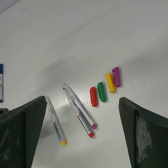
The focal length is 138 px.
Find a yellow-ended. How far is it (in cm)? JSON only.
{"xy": [56, 121], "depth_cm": 32.2}
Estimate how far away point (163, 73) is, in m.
0.259
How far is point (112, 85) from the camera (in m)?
0.286
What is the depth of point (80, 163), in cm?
27.6
